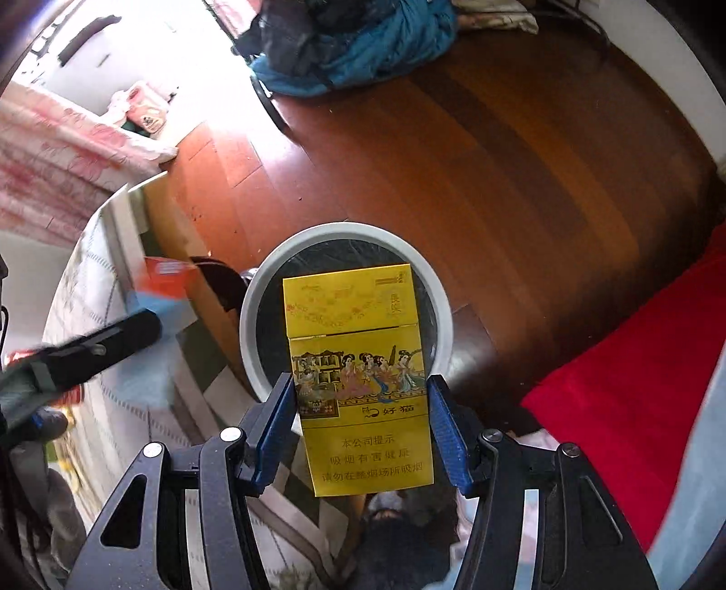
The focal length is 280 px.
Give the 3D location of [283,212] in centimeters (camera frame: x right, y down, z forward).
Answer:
(-18.8, -23.2, 63.1)

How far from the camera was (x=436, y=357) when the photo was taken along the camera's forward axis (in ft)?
0.811

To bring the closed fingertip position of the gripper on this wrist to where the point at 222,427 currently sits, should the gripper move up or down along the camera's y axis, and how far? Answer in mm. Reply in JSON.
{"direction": "down", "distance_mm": 94}

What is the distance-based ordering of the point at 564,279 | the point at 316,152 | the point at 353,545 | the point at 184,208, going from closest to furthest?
1. the point at 353,545
2. the point at 564,279
3. the point at 316,152
4. the point at 184,208

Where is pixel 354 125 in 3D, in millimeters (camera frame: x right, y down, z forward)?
(-19, -469, 605)

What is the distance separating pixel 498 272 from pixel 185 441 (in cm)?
56.0

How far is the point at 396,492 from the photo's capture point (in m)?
0.432

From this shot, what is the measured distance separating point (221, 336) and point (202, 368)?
7.7 centimetres

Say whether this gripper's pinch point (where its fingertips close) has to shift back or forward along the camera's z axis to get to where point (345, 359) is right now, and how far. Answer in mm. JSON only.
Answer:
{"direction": "back", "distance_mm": 31}

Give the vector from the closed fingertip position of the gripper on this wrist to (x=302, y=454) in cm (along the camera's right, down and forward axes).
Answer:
(-8.3, 16.5, 21.7)

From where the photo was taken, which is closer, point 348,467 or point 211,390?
point 348,467

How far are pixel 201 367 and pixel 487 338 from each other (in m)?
0.476

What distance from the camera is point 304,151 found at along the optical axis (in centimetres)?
63.4

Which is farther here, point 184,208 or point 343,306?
point 184,208

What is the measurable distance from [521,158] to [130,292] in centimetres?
74.4

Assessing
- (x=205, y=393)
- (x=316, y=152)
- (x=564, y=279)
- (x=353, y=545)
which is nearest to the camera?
(x=205, y=393)

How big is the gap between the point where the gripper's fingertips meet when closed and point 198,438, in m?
0.203

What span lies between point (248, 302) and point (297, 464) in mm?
218

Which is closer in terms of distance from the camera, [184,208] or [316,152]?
[316,152]

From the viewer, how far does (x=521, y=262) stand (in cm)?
48.8

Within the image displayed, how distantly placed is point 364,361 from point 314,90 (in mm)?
744

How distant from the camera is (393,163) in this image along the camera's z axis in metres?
0.571

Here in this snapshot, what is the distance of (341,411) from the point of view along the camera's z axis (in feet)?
0.325

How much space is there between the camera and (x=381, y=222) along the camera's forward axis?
56.6cm

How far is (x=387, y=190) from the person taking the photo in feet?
1.866

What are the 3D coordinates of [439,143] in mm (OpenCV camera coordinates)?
(178, -381, 548)

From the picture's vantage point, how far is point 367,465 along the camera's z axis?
0.336ft
